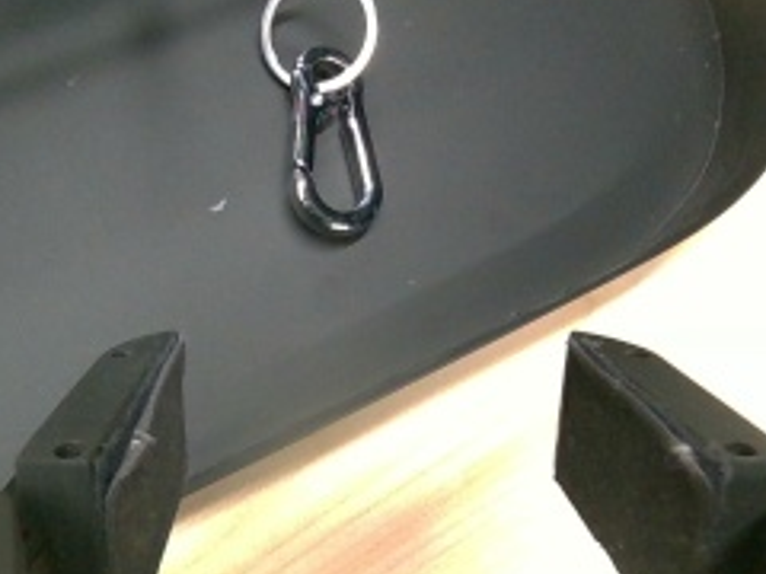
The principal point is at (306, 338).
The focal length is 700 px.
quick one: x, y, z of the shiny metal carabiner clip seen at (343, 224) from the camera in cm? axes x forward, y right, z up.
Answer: (17.3, 0.9, 2.8)
